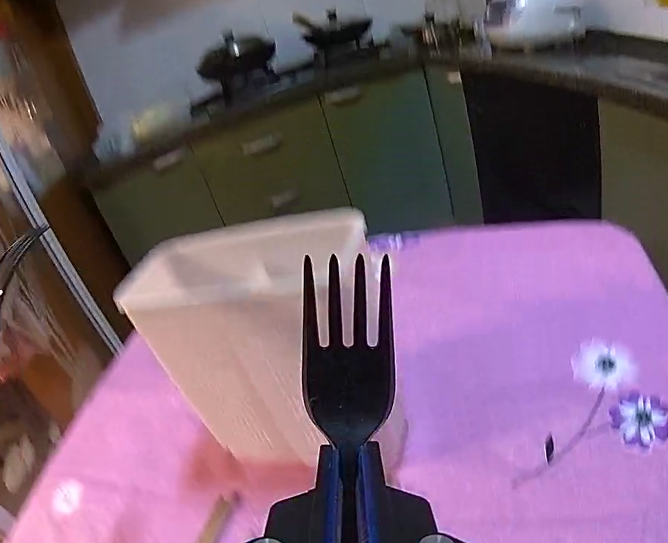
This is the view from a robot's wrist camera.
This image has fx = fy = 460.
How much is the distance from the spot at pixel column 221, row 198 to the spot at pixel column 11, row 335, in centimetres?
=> The distance is about 93.1 cm.
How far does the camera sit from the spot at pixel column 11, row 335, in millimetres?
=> I'd say 817 mm.
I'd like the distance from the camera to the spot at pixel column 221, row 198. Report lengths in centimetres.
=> Estimated at 161.1 cm.
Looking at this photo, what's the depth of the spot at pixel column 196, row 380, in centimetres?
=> About 25.8 cm.
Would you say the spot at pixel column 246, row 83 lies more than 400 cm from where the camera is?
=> No
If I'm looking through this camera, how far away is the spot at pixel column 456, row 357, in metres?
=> 0.346 m or so.
